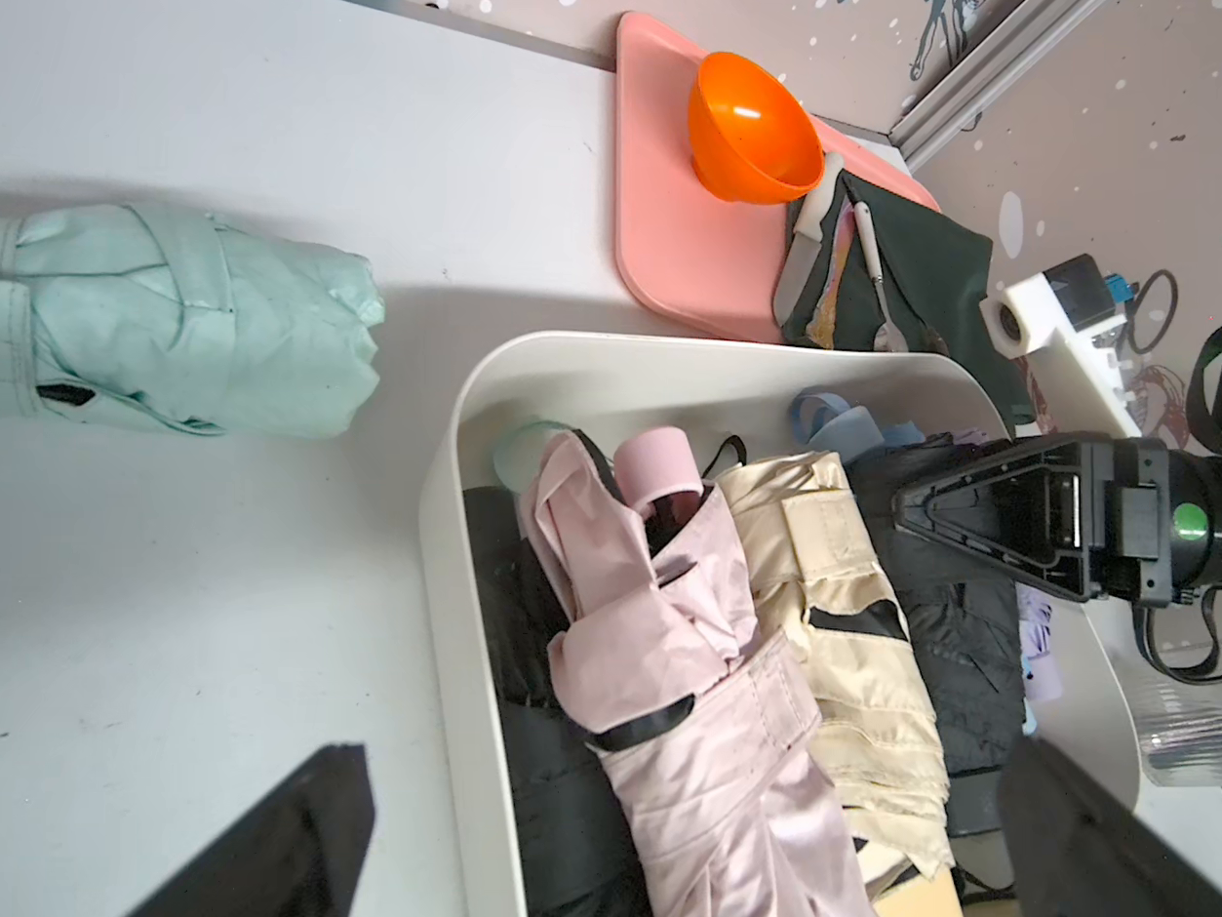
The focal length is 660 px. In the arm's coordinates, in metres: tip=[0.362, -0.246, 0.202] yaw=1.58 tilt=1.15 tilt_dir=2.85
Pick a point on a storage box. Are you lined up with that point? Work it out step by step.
Storage box: pixel (616, 387)
Going straight down, the gripper lands at: (382, 825)
Gap right in the picture ≈ 0.057 m
Gap up in the picture ≈ 0.168 m
Picture right, in the arm's axes = (cos(yaw), sin(yaw)) = (cos(1.58), sin(1.58)) = (-0.009, 1.000)
Picture up, in the arm's axes = (-sin(yaw), cos(yaw)) = (-1.000, -0.009)
Move = gap right × picture right + gap up × picture up = 0.057 × (-0.009, 1.000) + 0.168 × (-1.000, -0.009) = (-0.169, 0.055) m
Goal = tip + move = (0.362, -0.246) + (-0.169, 0.055) = (0.193, -0.191) m
Length of the move = √((-0.169)² + 0.055²) = 0.178 m
Lined up (within 0.02 m)? 0.178 ≥ 0.02, so no
